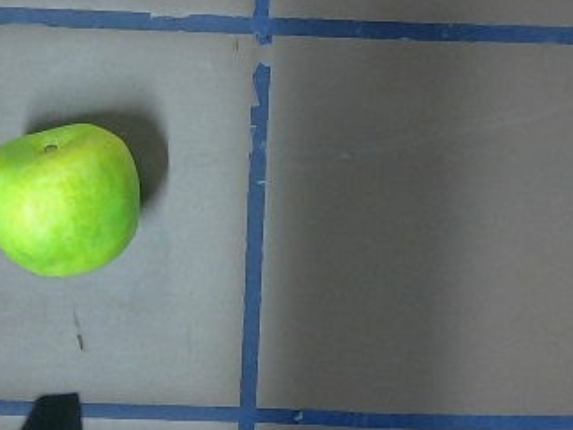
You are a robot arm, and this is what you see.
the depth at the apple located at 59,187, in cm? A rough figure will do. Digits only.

41

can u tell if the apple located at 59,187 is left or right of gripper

left

